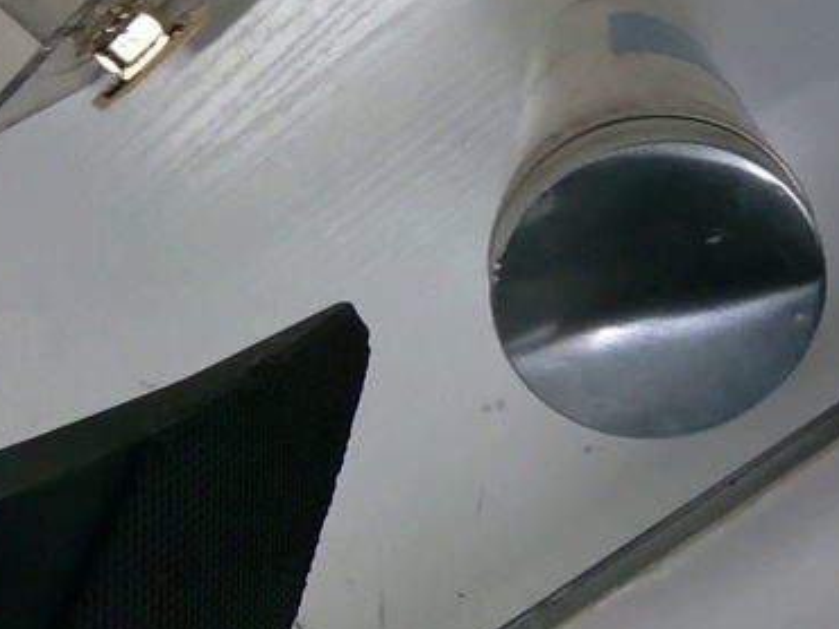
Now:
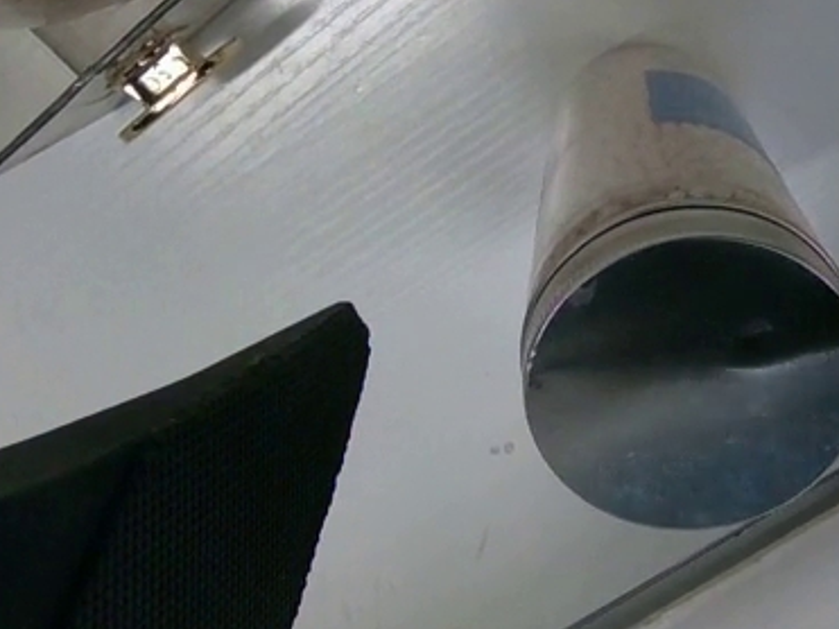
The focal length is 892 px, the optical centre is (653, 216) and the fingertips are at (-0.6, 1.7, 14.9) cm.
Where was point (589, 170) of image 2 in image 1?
[549, 102]
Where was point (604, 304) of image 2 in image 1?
[565, 215]
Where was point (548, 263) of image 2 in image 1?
[511, 183]
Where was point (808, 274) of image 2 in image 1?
[764, 179]
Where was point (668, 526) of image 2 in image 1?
[642, 436]
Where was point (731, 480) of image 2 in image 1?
[698, 385]
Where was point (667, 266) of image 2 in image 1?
[624, 177]
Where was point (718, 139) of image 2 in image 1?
[677, 65]
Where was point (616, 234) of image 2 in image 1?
[572, 147]
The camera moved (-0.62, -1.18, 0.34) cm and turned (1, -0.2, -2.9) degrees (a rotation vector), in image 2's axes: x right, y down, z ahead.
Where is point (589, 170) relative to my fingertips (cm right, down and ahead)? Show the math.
Match in image 1: (549, 102)
Lens distortion: small
Corrected for the turn = (549, 102) rotated by (-1, 0.2, 2.9) degrees = (558, 113)
Disparity in y = 113 - 170 = -57 px
Pixels from centre = 113 - 216 = -103 px
Depth = (focal length × move down - pixels from centre × move ahead) / disparity = (892 × (-1.18) - (-103) × 0.34) / (-57) = (-1052.56 - (-35.02)) / (-57) = -1017.54 / (-57) = 17.9 cm
Right of the camera = (x - centre x) × depth / focal length = (589 - 653) × 17.9 / 892 = -1.3 cm
Down from the camera = (y - centre y) × depth / focal length = (170 - 216) × 17.9 / 892 = -0.9 cm
Offset = (right, down, depth) - fingertips = (-1.3, -0.9, 17.9) - (-0.6, 1.7, 14.9) = (-0.7, -2.6, 3.0) cm
Between the fingers? no
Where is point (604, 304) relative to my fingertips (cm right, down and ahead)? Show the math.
Match in image 1: (565, 215)
Lens distortion: small
Corrected for the turn = (565, 215) rotated by (-1, 0.2, 2.9) degrees = (568, 226)
Disparity in y = 226 - 304 = -78 px
Pixels from centre = 226 - 216 = 10 px
Depth = (focal length × move down - pixels from centre × move ahead) / disparity = (892 × (-1.18) - 10 × 0.34) / (-78) = (-1052.56 - 3.4) / (-78) = -1055.96 / (-78) = 13.5 cm
Right of the camera = (x - centre x) × depth / focal length = (604 - 653) × 13.5 / 892 = -0.7 cm
Down from the camera = (y - centre y) × depth / focal length = (304 - 216) × 13.5 / 892 = 1.3 cm
Offset = (right, down, depth) - fingertips = (-0.7, 1.3, 13.5) - (-0.6, 1.7, 14.9) = (-0.1, -0.4, -1.4) cm
Between the fingers? maybe
